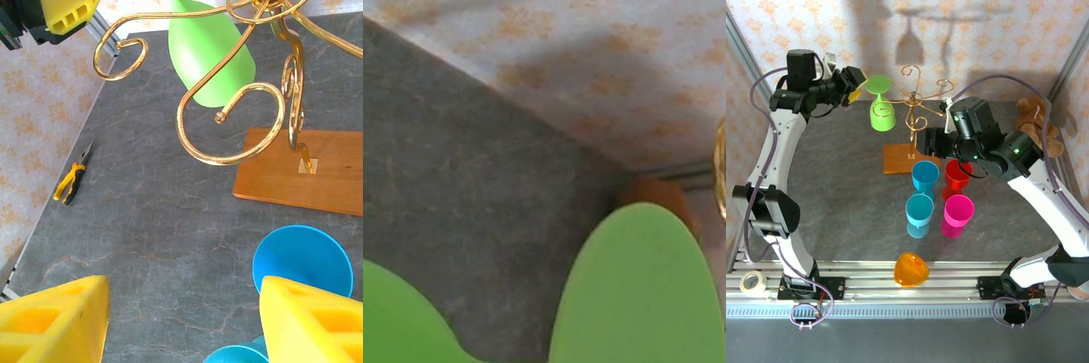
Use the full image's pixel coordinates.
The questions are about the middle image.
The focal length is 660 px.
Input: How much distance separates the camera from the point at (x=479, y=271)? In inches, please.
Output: approximately 24.1 inches
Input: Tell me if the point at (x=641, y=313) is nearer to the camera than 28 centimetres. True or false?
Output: true
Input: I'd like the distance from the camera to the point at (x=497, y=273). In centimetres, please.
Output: approximately 63.4 centimetres
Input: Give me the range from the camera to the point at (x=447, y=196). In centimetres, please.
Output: approximately 59.5 centimetres
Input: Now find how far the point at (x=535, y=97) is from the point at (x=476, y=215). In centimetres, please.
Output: approximately 15.5 centimetres
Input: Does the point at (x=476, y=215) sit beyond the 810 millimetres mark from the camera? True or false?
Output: false
